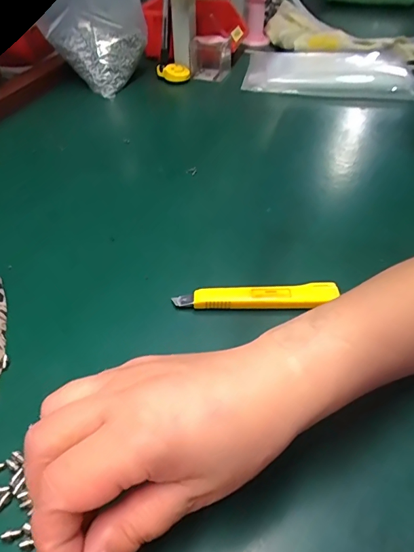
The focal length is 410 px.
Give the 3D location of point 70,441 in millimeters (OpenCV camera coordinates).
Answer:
(-54, 66, 164)

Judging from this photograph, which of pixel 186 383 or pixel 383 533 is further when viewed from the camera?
pixel 383 533

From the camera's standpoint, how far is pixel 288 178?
0.820m

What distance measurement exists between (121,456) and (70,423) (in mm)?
28

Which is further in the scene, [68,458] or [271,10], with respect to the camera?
[271,10]

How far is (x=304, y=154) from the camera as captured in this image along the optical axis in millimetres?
755

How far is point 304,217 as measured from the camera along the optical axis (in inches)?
35.18

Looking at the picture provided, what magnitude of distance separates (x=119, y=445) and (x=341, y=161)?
2.290 ft

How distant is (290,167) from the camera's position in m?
0.796

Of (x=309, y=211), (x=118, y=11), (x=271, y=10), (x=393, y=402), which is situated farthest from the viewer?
(x=271, y=10)

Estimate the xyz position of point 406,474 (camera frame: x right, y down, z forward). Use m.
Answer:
(0.111, 0.111, 0.231)

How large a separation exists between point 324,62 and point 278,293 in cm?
56.6

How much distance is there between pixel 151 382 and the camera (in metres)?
0.177

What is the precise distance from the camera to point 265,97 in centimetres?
66.0

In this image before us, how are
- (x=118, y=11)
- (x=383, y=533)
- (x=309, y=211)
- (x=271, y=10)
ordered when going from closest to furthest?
(x=383, y=533)
(x=118, y=11)
(x=309, y=211)
(x=271, y=10)

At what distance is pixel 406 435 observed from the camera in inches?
9.73

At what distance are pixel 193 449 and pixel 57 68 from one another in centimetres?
68.0

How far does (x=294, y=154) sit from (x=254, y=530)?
2.173ft

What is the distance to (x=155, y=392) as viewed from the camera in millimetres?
171

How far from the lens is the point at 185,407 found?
168mm

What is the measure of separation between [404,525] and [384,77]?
67.7 centimetres

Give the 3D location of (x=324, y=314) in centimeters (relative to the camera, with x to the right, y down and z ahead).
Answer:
(6.3, 2.1, 22.2)

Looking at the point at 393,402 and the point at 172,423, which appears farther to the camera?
the point at 393,402
